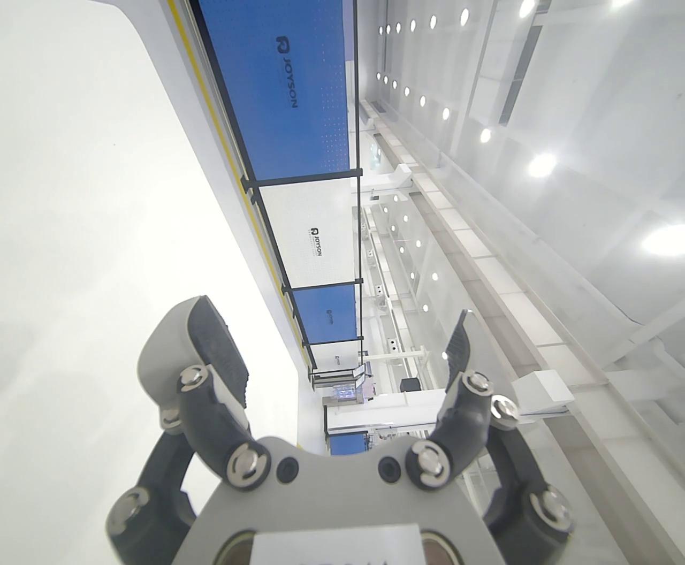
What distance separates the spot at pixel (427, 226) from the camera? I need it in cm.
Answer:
around 514.1 centimeters
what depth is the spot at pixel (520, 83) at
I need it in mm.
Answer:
around 3579 millimeters
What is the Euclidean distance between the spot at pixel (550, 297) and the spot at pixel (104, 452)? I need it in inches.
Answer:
around 181.3 inches
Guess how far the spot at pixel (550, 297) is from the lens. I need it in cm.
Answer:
around 342.0 centimeters
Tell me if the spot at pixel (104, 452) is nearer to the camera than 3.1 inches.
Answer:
no
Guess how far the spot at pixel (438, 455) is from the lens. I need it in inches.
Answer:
around 2.4 inches
